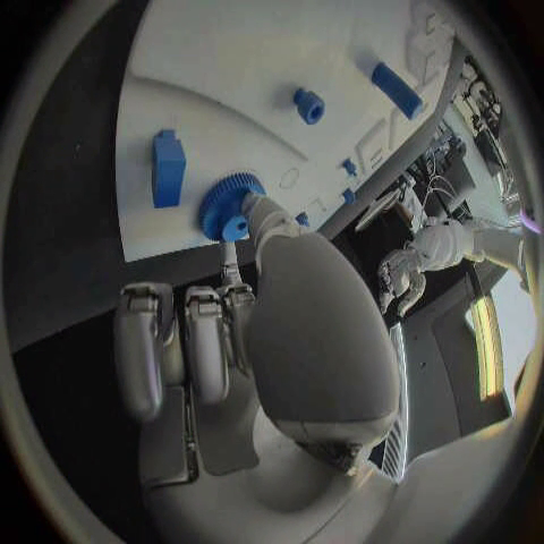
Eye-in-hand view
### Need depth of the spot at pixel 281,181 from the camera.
Around 14.4 cm.

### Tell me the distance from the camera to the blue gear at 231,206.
Around 10.9 cm.

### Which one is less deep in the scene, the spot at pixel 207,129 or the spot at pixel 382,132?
The spot at pixel 207,129.

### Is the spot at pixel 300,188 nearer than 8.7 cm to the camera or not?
No.

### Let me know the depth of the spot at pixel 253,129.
Around 8.1 cm.

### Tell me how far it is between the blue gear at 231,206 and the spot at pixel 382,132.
Around 20.6 cm.

